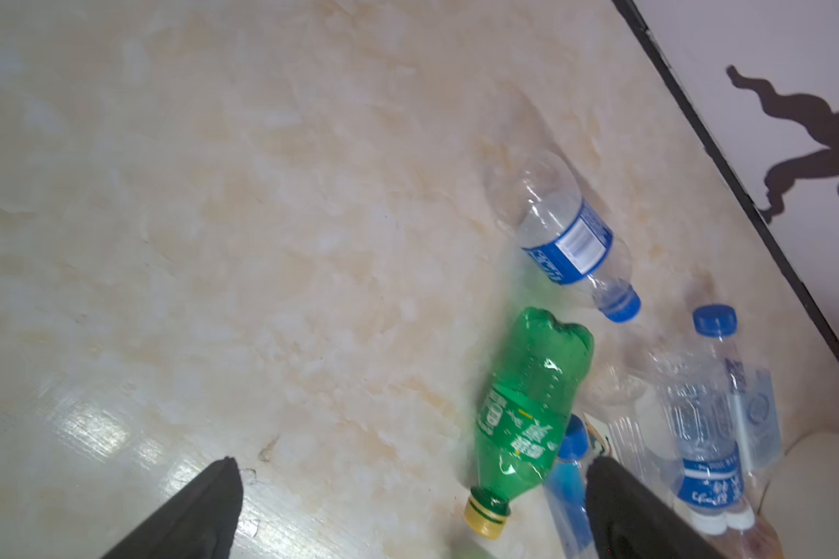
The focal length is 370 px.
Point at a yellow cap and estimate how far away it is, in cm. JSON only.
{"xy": [486, 522], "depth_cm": 27.3}
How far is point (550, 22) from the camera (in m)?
0.316
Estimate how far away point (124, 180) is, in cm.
22.4
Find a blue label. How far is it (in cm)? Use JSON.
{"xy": [713, 485], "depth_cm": 32.1}
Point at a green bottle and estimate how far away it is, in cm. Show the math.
Pixel: (545, 361)
Edges: (479, 533), (559, 322)
Size in the image = √((559 − 479)² + (533 − 322)²) = 226 px
True size ≈ 15.9 cm
Distance from the camera = focal length × true size / size in the image = 370 × 15.9 / 226 = 26.0 cm
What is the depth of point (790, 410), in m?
0.451
